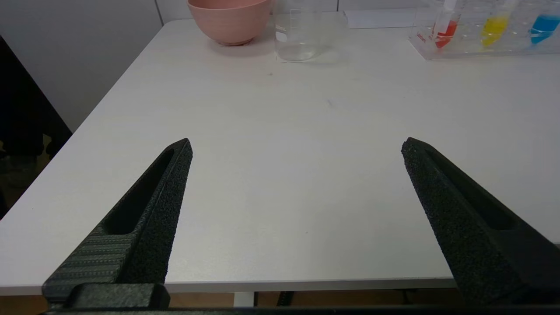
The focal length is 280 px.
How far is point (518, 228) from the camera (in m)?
0.074
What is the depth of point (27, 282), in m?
0.221
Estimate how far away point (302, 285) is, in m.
0.212
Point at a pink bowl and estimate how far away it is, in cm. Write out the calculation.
Pixel: (229, 18)
Opposite edges: (196, 23), (267, 23)
Size in pixels = 267 - 196 = 71 px
Physical size ≈ 12.3 cm
Distance from the camera = focal length · physical size / size in pixels = 280 · 12.3 / 71 = 48.5 cm
